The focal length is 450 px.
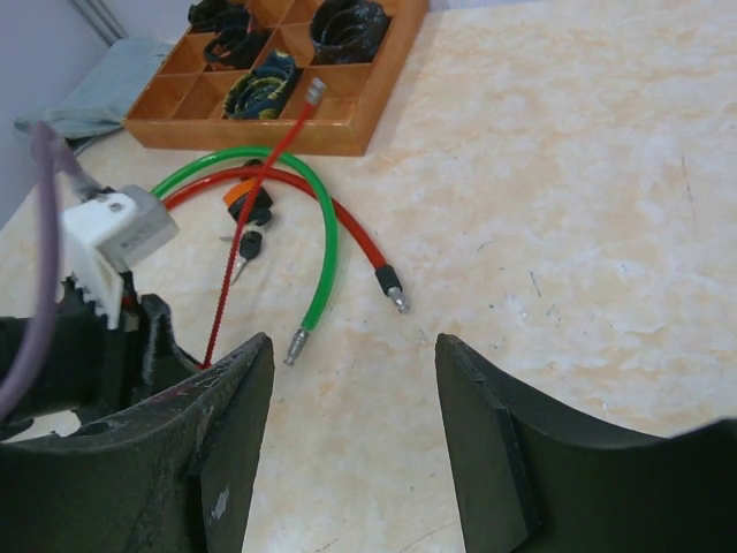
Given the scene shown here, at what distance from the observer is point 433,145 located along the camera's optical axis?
18.30 inches

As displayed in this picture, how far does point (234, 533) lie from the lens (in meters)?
0.102

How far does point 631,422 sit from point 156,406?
30.6 cm

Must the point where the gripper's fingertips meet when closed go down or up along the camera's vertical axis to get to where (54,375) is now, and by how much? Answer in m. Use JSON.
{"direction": "down", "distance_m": 0.030}

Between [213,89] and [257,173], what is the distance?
177mm

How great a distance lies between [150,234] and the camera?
24.5 cm

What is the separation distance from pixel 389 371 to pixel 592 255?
186mm

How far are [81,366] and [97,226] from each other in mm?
80

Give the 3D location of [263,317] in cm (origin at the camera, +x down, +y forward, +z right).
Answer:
(3.5, 42.7, -9.9)

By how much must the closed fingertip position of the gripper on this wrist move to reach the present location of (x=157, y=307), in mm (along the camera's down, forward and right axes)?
(-5, 111, -118)

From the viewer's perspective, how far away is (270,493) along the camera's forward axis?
345 millimetres

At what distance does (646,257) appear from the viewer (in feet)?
1.123

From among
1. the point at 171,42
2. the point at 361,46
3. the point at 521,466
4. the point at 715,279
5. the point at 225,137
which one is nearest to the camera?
the point at 521,466

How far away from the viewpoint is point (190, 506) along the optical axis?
7.6 centimetres

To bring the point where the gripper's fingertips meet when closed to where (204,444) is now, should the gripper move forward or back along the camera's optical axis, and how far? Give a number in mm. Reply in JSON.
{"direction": "back", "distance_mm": 65}

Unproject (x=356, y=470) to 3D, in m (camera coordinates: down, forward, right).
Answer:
(0.141, 0.334, -0.009)

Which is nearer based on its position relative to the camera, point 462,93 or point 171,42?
point 462,93

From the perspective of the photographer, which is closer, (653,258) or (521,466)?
(521,466)

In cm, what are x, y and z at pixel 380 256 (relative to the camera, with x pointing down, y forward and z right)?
(-2.1, 40.6, 1.1)

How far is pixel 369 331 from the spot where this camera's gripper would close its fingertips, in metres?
0.238

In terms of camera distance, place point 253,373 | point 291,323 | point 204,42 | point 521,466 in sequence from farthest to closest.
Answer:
1. point 204,42
2. point 291,323
3. point 253,373
4. point 521,466

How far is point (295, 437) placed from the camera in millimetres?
360

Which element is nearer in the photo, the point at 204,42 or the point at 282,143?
the point at 282,143

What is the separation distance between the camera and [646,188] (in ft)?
1.211

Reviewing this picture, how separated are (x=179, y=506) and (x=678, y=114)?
0.478m

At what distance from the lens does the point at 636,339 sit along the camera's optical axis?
317mm

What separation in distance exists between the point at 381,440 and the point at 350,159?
29.7 cm
